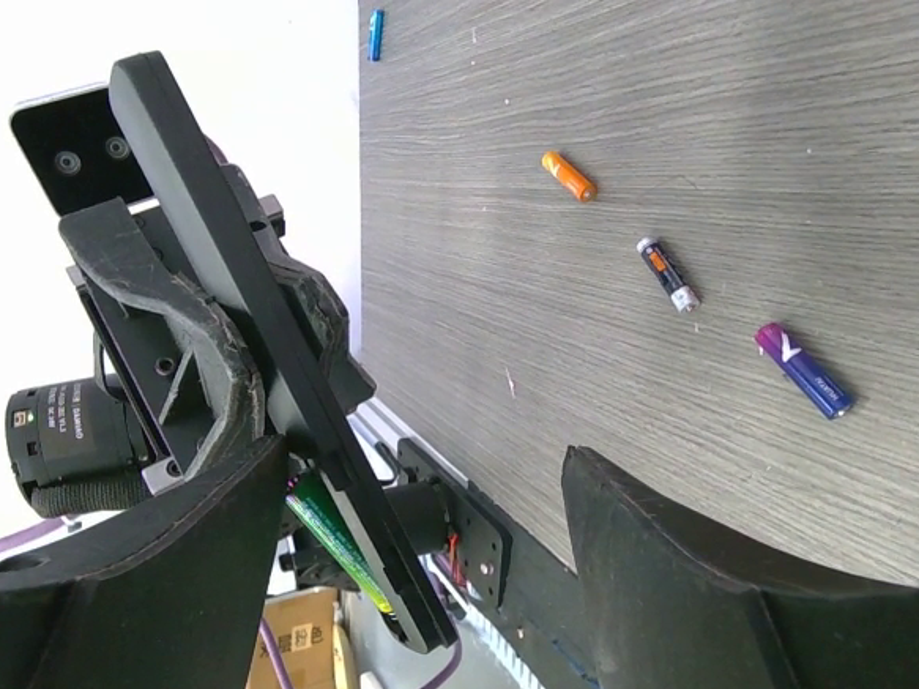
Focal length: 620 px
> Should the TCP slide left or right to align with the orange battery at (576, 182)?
right
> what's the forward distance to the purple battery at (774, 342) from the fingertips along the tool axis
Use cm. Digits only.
8.2
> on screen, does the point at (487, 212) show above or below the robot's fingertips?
above
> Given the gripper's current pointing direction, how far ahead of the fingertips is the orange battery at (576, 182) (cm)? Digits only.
21.4
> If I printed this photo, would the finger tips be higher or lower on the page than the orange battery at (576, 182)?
lower
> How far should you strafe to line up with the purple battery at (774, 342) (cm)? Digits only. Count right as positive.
+13.4
